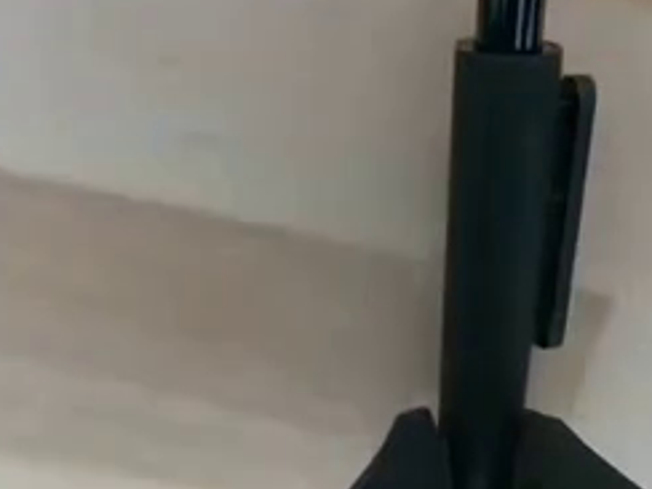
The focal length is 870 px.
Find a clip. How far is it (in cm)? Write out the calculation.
Position in the image: (565, 212)
Edge pixels: (548, 349), (581, 75)
Size in the image = √((581 − 548)² + (349 − 75)²) = 276 px
Physical size ≈ 3.2 cm
Distance from the camera = focal length × physical size / size in the image = 870 × 3.2 / 276 = 10.1 cm
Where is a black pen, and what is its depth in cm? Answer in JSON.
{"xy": [495, 212], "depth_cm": 8.8}
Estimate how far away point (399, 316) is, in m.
0.109
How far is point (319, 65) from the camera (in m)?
0.094
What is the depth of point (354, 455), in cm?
12.1
